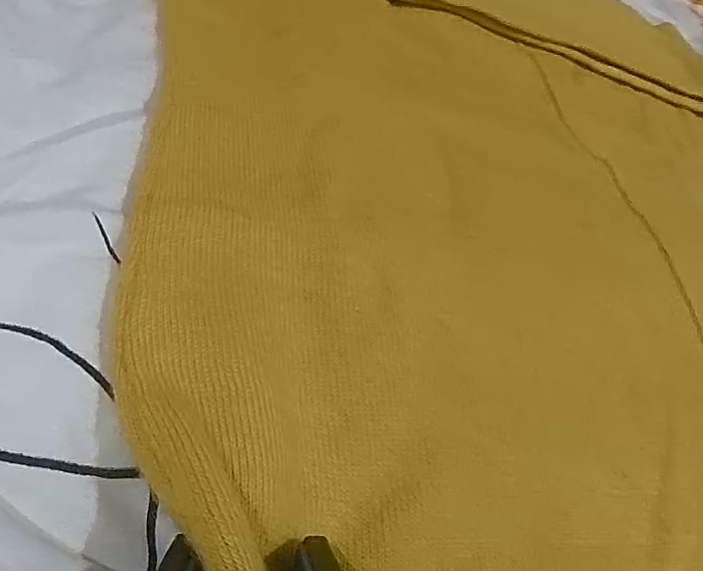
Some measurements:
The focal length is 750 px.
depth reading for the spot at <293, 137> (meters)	0.228
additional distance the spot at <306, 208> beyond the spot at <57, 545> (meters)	0.086
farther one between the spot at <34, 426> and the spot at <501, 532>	spot at <501, 532>
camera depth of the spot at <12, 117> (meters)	0.186
